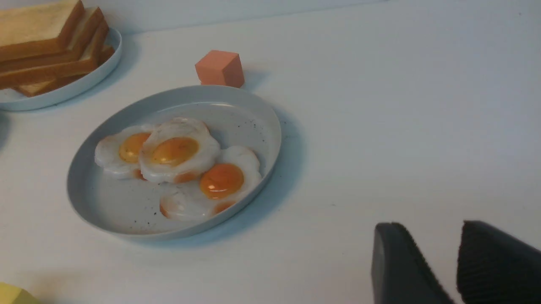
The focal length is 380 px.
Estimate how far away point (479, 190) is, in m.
0.28
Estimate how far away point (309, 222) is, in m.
0.28
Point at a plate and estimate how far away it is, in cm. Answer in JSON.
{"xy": [115, 204], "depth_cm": 31.8}
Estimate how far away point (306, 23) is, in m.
0.51
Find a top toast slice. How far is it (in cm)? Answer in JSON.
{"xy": [36, 26], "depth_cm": 45.3}
